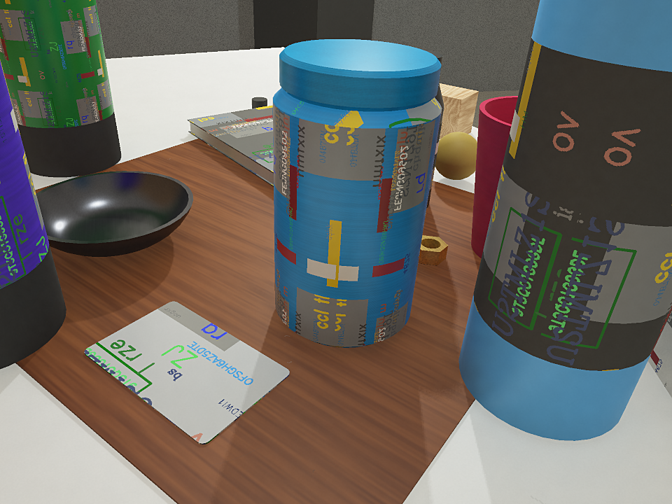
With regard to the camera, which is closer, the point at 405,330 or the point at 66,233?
the point at 405,330

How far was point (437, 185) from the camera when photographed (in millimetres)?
444

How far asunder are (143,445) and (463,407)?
13.6 cm

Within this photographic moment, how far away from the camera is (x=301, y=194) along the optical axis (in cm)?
22.5

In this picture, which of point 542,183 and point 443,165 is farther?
point 443,165

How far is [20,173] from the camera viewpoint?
0.229 m

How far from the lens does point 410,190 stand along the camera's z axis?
225 mm

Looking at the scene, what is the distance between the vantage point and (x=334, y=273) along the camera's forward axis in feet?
0.780

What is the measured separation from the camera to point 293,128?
21.4cm

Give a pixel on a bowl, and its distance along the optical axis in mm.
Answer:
(113, 212), 368 mm

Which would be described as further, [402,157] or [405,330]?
[405,330]

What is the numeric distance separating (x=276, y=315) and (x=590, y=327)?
0.155m

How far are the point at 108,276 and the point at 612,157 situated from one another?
26.5 cm

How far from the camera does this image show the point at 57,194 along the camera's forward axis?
13.89 inches

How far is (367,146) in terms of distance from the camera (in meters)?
0.206

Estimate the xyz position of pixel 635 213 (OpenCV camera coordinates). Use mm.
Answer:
(95, -12, 170)

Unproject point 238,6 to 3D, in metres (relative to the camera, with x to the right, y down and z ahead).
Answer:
(-0.613, -1.540, 3.351)

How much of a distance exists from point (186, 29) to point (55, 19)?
3294mm

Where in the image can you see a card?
(187, 369)
